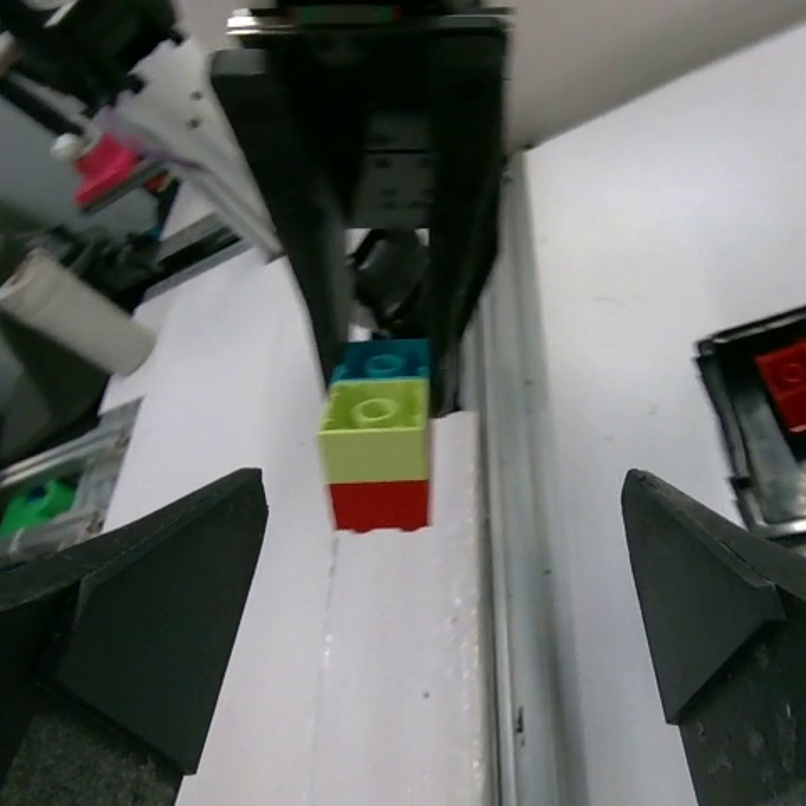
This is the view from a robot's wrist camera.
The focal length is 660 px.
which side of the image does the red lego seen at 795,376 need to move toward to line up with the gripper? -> Left
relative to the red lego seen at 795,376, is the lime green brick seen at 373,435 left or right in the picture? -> Left
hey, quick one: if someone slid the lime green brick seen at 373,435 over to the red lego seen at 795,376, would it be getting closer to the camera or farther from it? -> Farther
